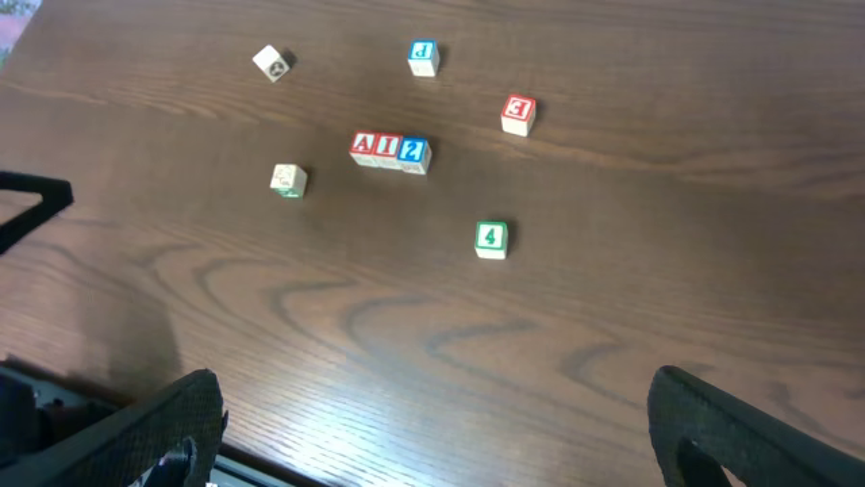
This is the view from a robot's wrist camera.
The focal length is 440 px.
**Question:** how far from the blue-faced cube at pixel <415, 153> are the gripper tips right now
No need to be exact.
**Answer:** Approx. 16 in

**Question:** Relative to where the hand is now, is the green-faced cube at pixel <491, 238> left or right?
**Answer:** Right

**Question:** Tell me how much farther the gripper must advance to line up with the green-faced cube at pixel <491, 238>. No need to be exact.
**Answer:** Approx. 13 in

